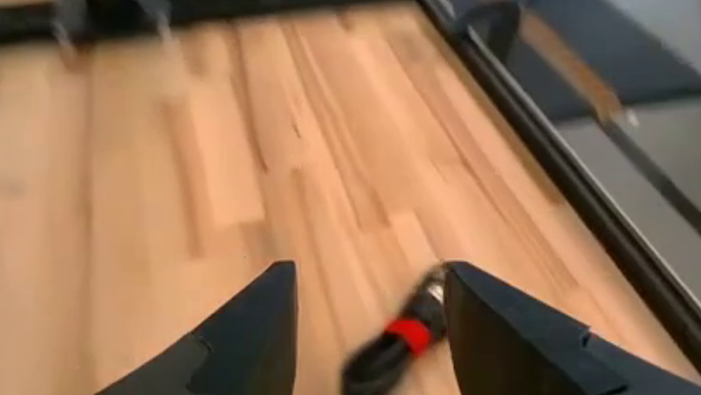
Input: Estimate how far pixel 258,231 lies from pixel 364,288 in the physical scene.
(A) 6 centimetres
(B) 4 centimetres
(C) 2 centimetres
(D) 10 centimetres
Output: D
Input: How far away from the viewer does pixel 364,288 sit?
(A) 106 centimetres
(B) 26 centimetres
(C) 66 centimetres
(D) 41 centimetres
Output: D
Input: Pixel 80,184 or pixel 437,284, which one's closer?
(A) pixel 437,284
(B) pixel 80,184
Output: A
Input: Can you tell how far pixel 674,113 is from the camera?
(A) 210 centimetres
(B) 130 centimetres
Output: A
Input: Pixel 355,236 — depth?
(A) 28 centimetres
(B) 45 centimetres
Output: B
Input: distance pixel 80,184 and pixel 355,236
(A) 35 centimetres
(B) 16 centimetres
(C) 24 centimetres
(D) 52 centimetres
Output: C
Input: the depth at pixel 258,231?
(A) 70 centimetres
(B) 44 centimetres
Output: B
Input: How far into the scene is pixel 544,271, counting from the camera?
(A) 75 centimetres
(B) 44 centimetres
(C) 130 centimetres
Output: B
